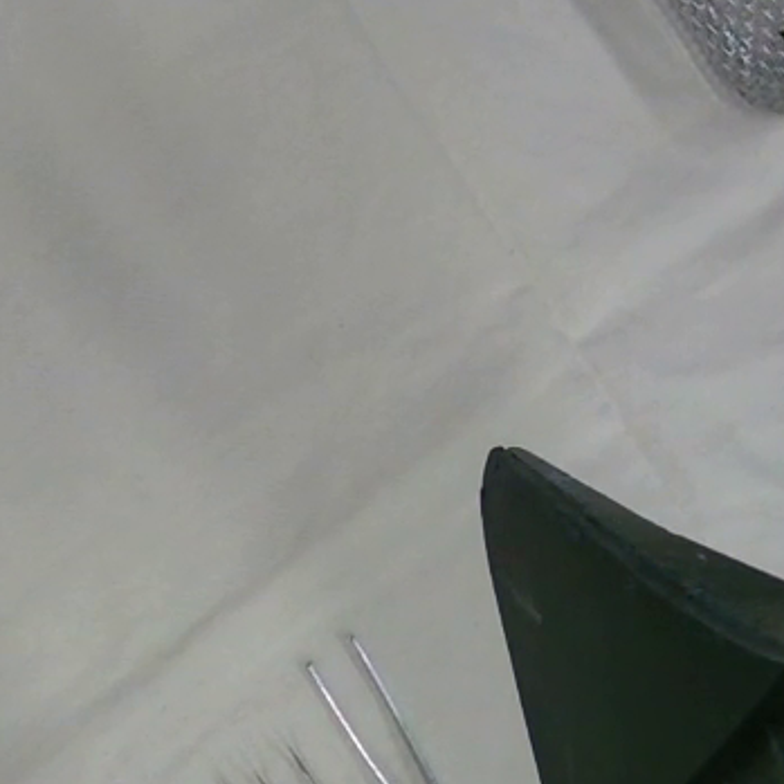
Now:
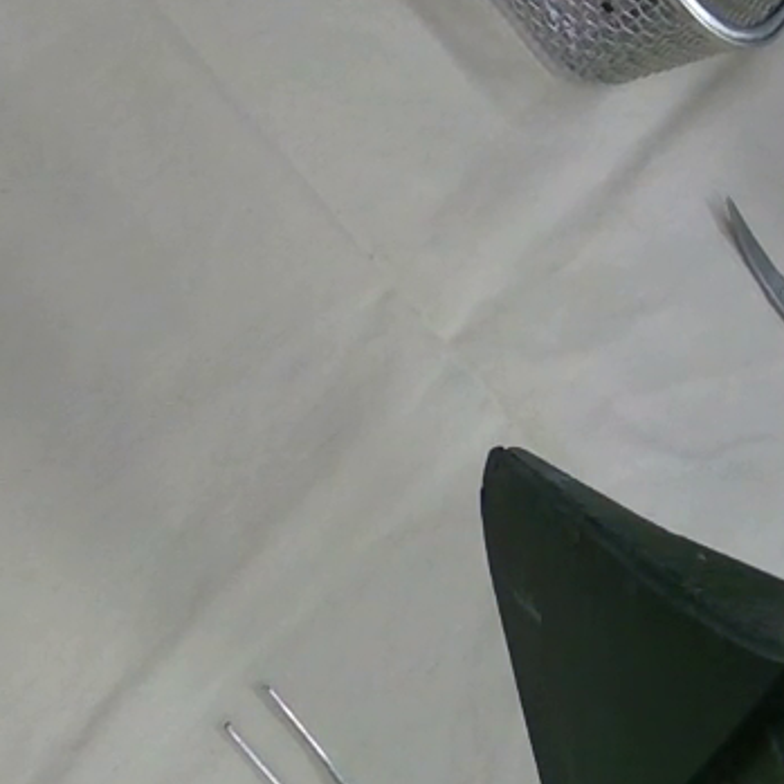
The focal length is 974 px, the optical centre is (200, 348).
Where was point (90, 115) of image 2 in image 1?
[265, 84]
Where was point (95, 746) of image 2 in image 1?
[186, 658]
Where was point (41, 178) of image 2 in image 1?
[212, 135]
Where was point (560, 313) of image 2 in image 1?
[695, 332]
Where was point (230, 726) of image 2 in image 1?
[312, 666]
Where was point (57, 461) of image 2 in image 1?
[189, 393]
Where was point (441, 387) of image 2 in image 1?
[563, 385]
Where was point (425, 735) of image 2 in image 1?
[498, 714]
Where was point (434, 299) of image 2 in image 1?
[568, 300]
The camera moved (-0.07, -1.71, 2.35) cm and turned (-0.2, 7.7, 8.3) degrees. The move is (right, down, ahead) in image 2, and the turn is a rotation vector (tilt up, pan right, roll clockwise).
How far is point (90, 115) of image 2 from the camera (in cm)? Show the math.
In image 1: (265, 84)
Lens distortion: small
With the camera's turn undone = (265, 84) rotated by (0.2, -7.7, -8.3) degrees = (95, 82)
Parallax in y = 82 - 115 = -33 px
Pixels from centre = 82 - 348 = -266 px
Depth = (focal length * move down - pixels from centre * move ahead) / parallax = (974 * (-1.71) - (-266) * 2.35) / (-33) = (-1665.54 - (-625.1)) / (-33) = -1040.44 / (-33) = 31.5 cm
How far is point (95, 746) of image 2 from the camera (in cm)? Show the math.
In image 1: (186, 658)
Lens distortion: small
With the camera's turn undone = (186, 658) rotated by (0.2, -7.7, -8.3) degrees = (100, 665)
Parallax in y = 665 - 746 = -81 px
Pixels from centre = 665 - 348 = 317 px
Depth = (focal length * move down - pixels from centre * move ahead) / parallax = (974 * (-1.71) - 317 * 2.35) / (-81) = (-1665.54 - 744.95) / (-81) = -2410.49 / (-81) = 29.8 cm
